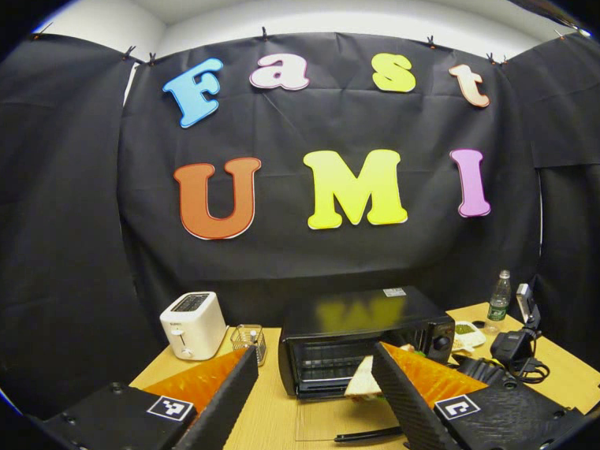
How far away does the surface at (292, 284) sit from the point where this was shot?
0.805 m
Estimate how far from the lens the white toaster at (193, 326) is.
0.529 m
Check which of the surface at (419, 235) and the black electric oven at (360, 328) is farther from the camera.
the surface at (419, 235)
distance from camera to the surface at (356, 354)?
0.507 m
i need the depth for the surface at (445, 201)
0.778 m
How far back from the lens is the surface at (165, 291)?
0.833 m
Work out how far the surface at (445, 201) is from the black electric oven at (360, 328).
0.637 m
